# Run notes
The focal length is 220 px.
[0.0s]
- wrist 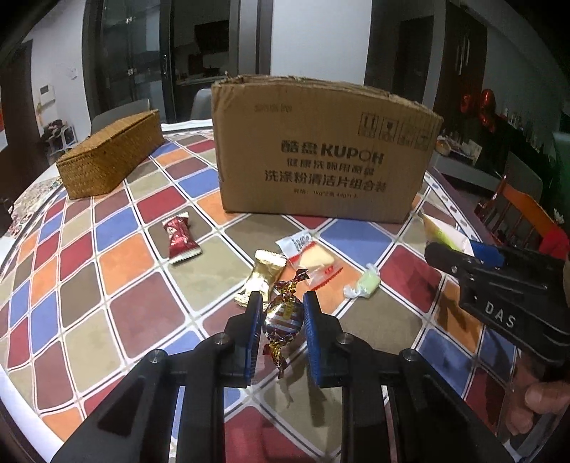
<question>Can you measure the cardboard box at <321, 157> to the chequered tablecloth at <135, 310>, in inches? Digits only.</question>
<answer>9.0</answer>
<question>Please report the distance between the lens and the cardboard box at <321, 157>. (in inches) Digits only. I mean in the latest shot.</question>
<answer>7.8</answer>
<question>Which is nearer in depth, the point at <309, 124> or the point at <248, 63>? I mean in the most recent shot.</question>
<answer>point at <309, 124></answer>
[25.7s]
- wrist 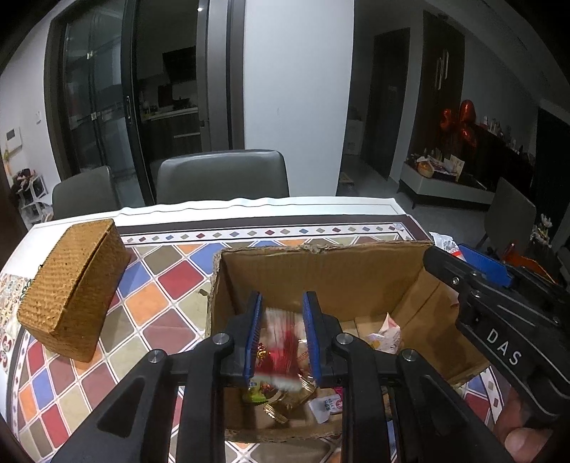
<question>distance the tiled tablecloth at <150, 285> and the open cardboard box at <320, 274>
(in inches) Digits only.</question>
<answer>11.7</answer>
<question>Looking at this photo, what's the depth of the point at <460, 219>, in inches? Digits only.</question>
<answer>75.5</answer>
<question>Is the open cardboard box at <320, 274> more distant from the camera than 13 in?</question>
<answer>No</answer>
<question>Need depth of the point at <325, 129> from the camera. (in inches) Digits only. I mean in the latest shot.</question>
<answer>44.6</answer>
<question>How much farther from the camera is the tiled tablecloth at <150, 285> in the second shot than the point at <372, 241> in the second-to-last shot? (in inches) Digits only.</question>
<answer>3.6</answer>
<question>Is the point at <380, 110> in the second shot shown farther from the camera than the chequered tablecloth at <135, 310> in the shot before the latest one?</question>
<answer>Yes</answer>
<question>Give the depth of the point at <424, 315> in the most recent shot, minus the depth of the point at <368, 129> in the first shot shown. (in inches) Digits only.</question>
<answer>1.7</answer>
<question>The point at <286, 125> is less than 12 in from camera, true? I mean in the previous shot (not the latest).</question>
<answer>Yes</answer>
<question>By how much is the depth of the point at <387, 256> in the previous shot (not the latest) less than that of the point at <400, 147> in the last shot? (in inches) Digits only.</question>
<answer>74.9</answer>
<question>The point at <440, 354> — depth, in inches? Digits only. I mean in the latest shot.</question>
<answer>7.0</answer>
